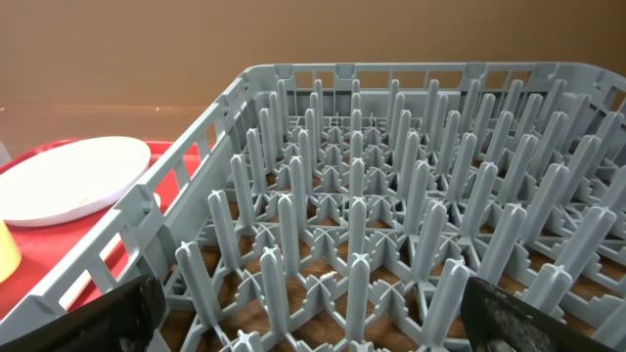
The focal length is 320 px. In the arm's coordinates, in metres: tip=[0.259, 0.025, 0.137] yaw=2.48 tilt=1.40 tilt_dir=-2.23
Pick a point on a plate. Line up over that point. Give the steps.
Plate: pixel (73, 181)
Going straight down, the gripper lands: below the image
Error right in the image ≈ -0.313 m
Error up in the image ≈ 0.272 m
Image right, in the arm's axes = (cos(yaw), sin(yaw)) = (cos(2.48), sin(2.48)) = (-0.789, 0.614)
Image up, in the arm's axes = (-sin(yaw), cos(yaw)) = (-0.614, -0.789)
Move = error right × image right + error up × image up = -0.313 × (-0.789, 0.614) + 0.272 × (-0.614, -0.789) = (0.080, -0.407) m
Target = tip + move = (0.259, 0.025) + (0.080, -0.407) = (0.339, -0.382) m
Length of the move = √(0.080² + (-0.407)²) = 0.415 m
Lined up to begin with (within 0.02 m)? 0.415 ≥ 0.02, so no
